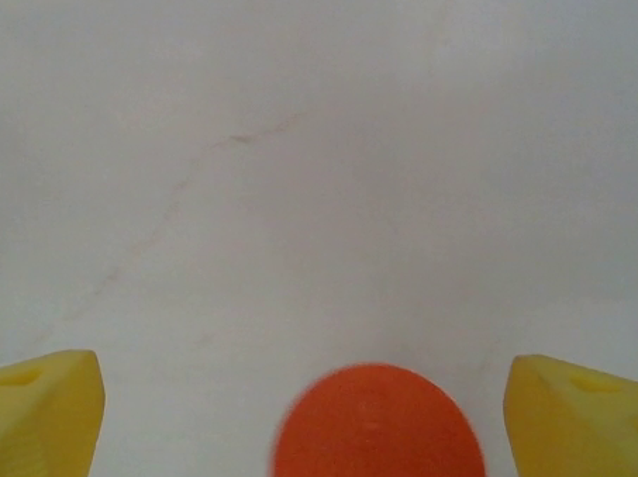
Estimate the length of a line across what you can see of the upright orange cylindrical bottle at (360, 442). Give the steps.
True size ≈ 4.6 cm
Opposite edges: (276, 442), (478, 442)
Size in pixels = 478 − 276 = 202 px
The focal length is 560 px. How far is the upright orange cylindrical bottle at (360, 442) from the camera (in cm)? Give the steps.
Distance from the camera = focal length × true size / size in pixels = 560 × 4.6 / 202 = 12.8 cm
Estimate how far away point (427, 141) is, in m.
0.280
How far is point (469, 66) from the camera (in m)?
0.295
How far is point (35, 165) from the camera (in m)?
0.321
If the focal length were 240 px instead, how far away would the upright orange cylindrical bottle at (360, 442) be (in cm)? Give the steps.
Distance from the camera = focal length × true size / size in pixels = 240 × 4.6 / 202 = 5.5 cm
